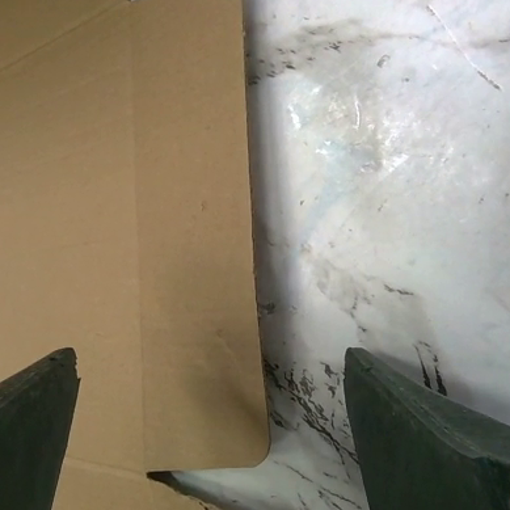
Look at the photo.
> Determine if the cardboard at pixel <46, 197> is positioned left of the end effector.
Yes
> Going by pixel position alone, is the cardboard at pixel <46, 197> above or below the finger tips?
Above
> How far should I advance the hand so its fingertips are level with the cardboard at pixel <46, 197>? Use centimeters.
About 10.2 cm
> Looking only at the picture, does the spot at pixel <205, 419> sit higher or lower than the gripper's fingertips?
Lower
